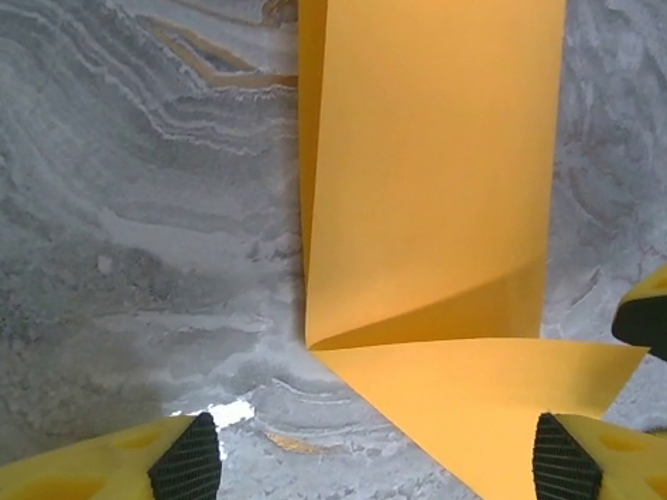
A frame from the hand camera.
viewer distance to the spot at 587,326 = 8in
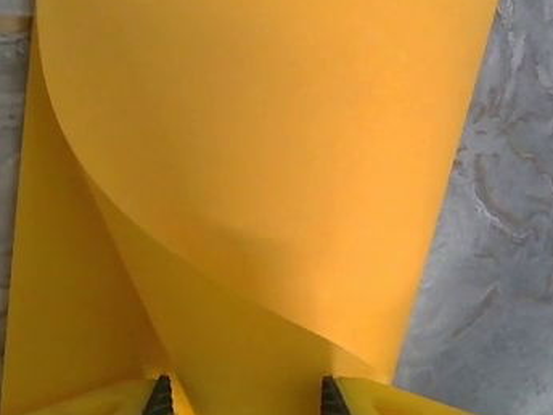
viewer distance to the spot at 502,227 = 7in
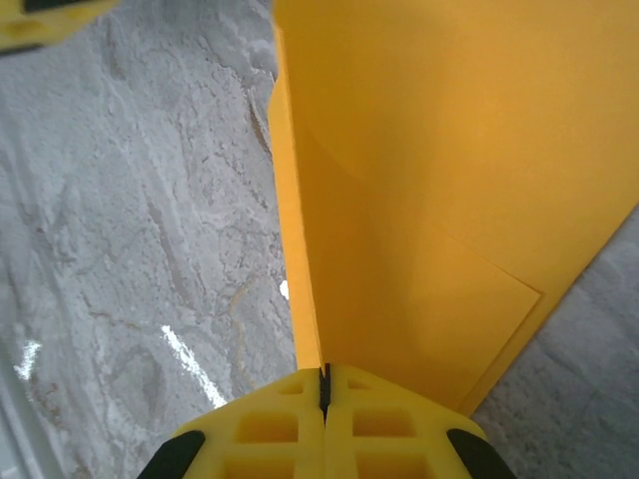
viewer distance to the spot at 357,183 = 4in
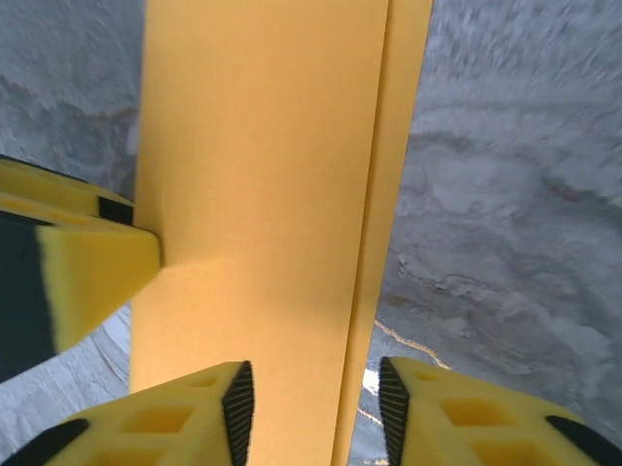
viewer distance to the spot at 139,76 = 6in
